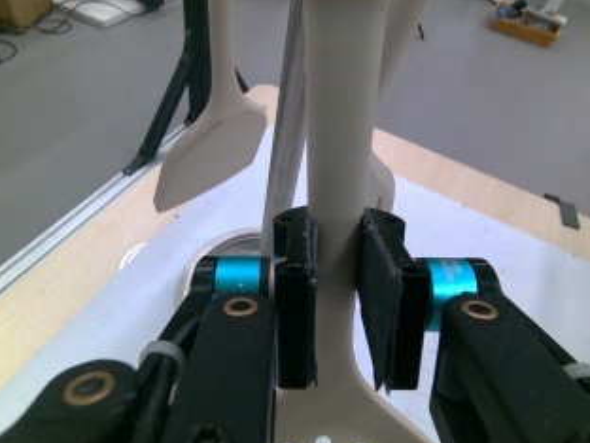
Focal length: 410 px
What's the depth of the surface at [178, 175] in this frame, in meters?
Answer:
about 0.268 meters
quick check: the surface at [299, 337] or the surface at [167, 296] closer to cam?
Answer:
the surface at [299, 337]
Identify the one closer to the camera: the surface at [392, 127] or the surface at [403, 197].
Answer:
the surface at [403, 197]
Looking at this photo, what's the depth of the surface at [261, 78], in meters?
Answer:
about 1.768 meters
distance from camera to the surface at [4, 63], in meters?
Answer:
about 1.567 meters
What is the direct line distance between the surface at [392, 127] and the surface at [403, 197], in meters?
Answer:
about 1.305 meters
